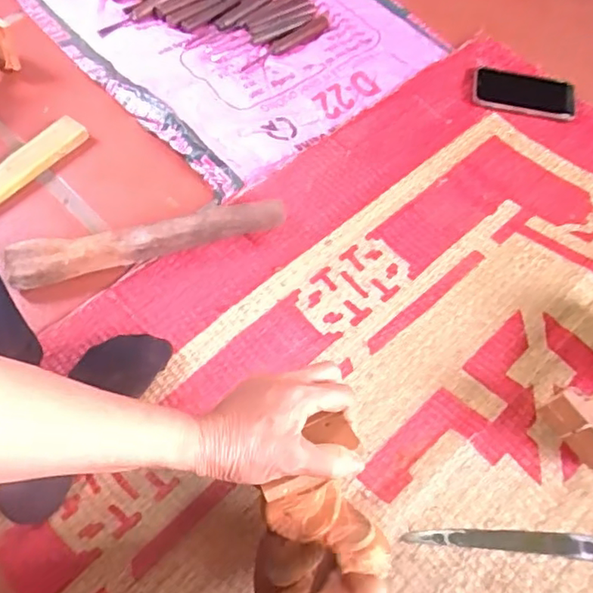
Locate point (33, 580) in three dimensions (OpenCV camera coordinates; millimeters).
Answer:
(-240, 260, 529)

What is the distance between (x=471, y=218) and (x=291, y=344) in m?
0.284

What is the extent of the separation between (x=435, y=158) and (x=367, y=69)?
194 millimetres

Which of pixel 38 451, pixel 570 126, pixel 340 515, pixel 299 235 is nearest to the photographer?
pixel 38 451

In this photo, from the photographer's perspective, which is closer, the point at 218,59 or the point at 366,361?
the point at 366,361

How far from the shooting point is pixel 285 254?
2.315 ft

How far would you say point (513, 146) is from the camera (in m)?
0.791

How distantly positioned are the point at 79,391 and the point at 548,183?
2.146 feet

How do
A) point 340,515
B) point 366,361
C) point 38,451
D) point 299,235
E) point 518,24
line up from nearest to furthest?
point 38,451, point 340,515, point 366,361, point 299,235, point 518,24

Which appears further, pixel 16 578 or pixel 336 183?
pixel 336 183

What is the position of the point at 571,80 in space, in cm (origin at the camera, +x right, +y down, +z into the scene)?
(40.0, -31.4, 84.2)

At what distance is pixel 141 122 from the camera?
798mm

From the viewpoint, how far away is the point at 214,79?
2.758 ft

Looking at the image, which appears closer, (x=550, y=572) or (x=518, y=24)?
(x=550, y=572)

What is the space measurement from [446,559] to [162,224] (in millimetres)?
467

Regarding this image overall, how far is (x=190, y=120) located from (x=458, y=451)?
0.541m

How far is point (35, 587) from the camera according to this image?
0.526 meters

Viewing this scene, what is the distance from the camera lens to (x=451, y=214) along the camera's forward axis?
0.726 meters

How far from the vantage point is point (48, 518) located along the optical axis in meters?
0.550

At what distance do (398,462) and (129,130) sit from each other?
56.3 cm

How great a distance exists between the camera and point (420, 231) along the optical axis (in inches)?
28.12

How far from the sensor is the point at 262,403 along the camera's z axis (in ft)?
1.370

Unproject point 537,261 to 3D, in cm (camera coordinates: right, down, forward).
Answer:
(29.5, -4.3, 70.8)
